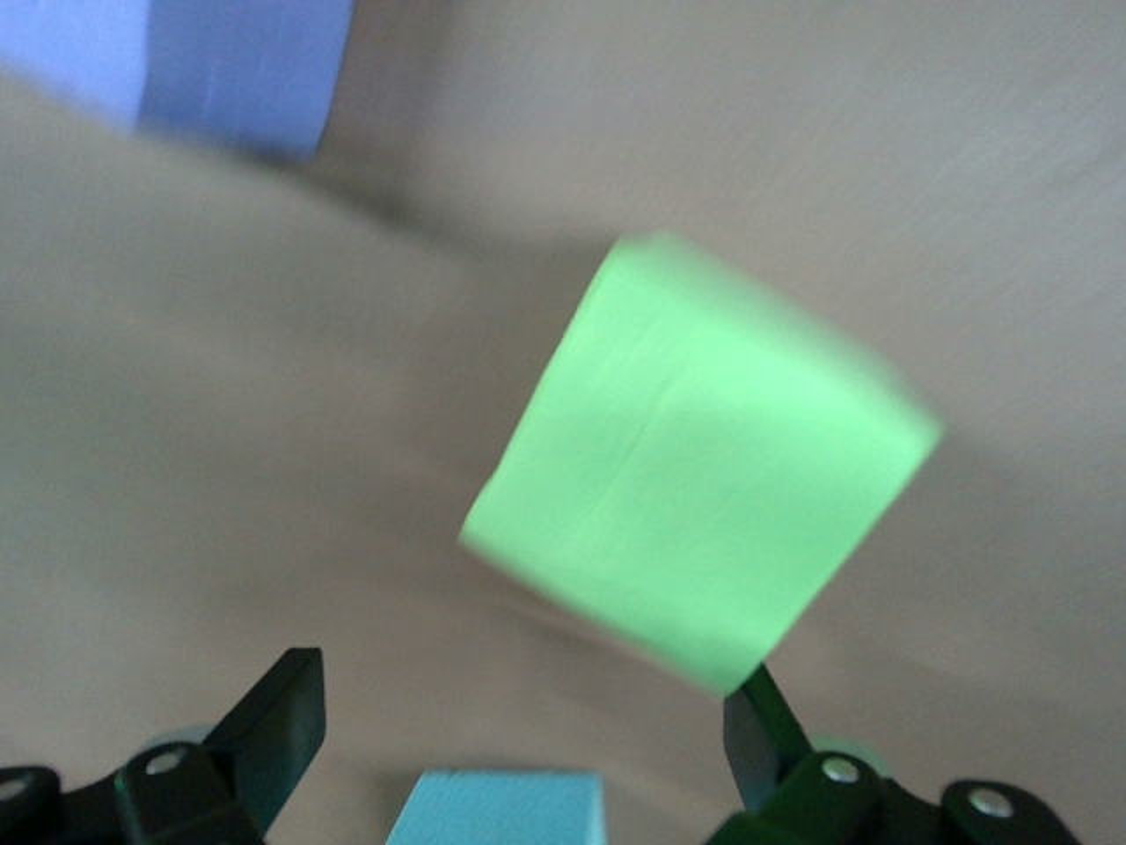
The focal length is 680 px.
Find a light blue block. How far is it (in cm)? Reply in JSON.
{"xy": [502, 812], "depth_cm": 20.2}
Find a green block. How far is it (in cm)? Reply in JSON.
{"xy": [704, 477], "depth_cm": 11.3}
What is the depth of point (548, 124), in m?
0.156
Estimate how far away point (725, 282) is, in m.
0.159
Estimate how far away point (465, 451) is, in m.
0.186
